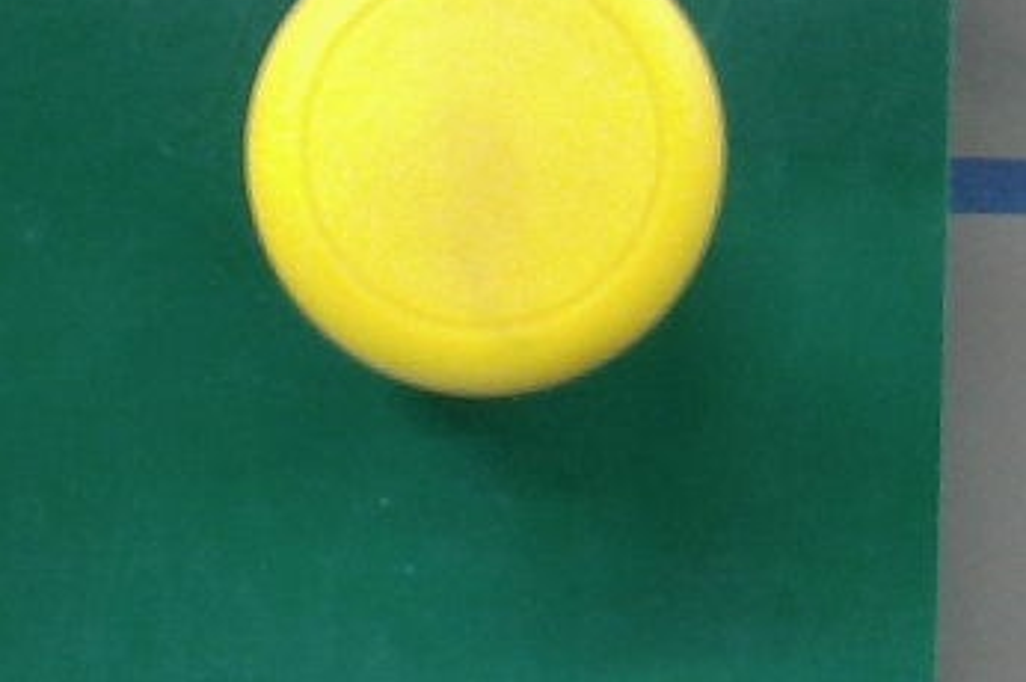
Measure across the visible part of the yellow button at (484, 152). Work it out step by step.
Actual span ≈ 4.9 cm
Edge pixels: (244, 152), (725, 152)
Span in pixels = 725 − 244 = 481 px
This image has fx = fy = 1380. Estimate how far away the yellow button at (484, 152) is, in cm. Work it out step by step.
Distance = focal length × actual span / span in pixels = 1380 × 4.9 / 481 = 14.1 cm
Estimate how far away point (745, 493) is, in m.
0.182
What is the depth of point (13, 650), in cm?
18.6
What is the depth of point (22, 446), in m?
0.183
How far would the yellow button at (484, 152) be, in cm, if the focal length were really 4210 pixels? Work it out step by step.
Distance = focal length × actual span / span in pixels = 4210 × 4.9 / 481 = 42.9 cm
